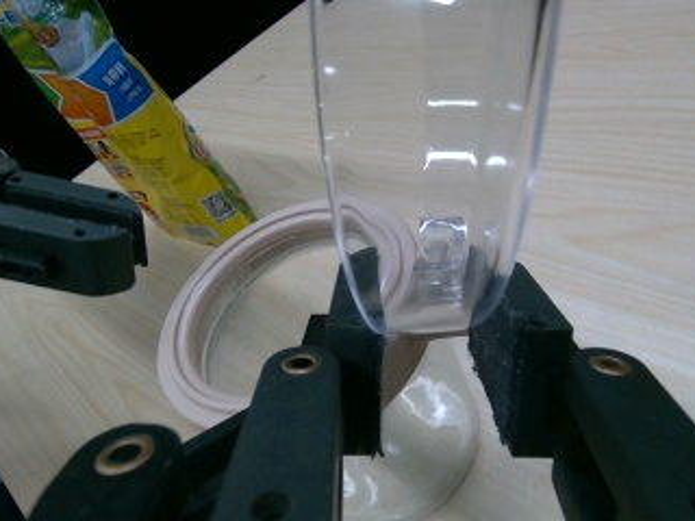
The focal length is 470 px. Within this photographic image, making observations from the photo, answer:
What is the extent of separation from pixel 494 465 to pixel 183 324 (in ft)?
0.394

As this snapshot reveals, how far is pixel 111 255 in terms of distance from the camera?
13.6 cm

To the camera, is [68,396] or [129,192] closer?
[68,396]

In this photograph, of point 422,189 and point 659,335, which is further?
point 659,335

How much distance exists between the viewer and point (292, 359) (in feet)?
0.240

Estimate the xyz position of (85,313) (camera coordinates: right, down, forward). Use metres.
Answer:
(-0.178, 0.036, 0.336)

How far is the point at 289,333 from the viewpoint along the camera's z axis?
25.3 cm

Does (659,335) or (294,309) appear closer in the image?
(659,335)

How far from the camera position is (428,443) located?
7.25 inches

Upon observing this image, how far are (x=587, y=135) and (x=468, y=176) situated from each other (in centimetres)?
24.3

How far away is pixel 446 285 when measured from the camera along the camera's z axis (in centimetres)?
7.5

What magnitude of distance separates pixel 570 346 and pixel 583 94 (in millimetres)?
282

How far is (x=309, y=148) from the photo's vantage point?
0.377m

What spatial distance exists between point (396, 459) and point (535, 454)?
0.117m

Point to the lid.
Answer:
(437, 131)

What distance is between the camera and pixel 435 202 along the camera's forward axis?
0.232 feet

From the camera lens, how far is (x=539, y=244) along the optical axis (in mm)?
228

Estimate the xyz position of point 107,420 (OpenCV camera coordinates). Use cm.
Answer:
(-12.7, 8.5, 26.0)
